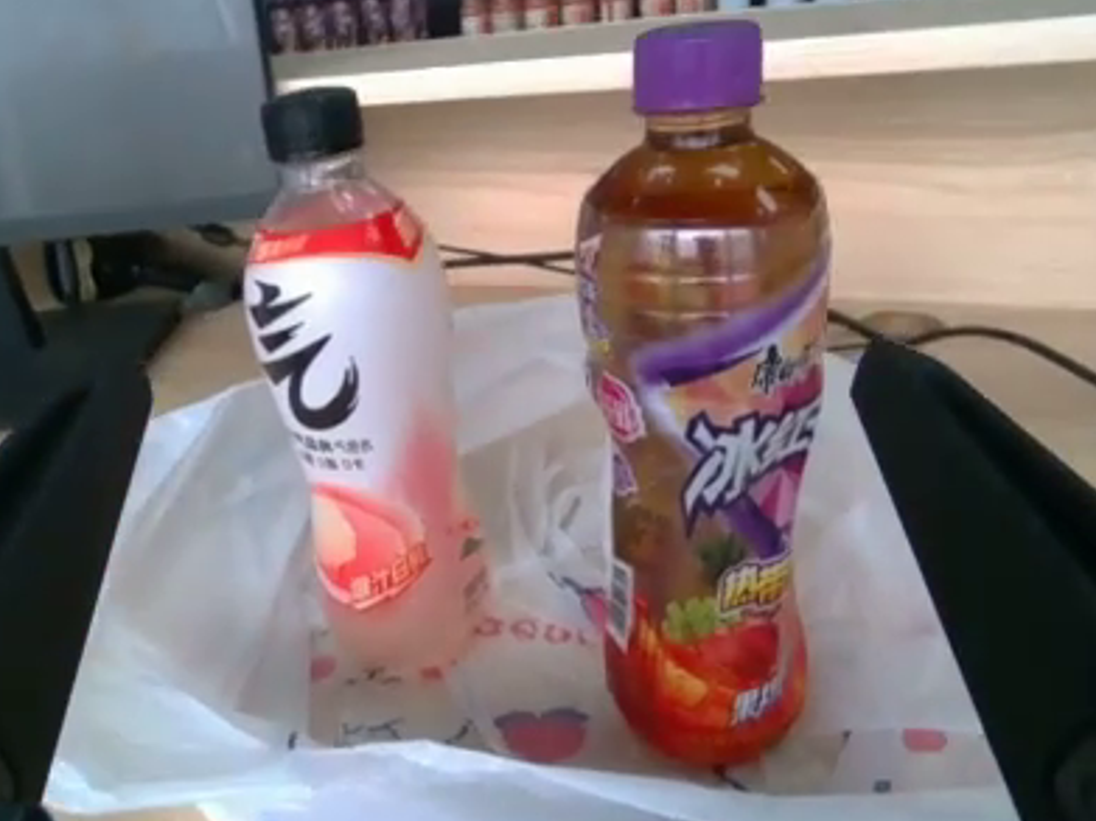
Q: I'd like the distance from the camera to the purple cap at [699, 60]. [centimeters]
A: 20.8 cm.
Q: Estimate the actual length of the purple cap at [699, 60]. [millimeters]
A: 28 mm.
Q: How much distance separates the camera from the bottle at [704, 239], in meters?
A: 0.215 m.
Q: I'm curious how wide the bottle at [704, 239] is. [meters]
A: 0.058 m.
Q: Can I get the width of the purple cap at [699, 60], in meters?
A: 0.019 m.
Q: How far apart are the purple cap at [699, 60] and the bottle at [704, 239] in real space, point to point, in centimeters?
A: 4.0 cm.
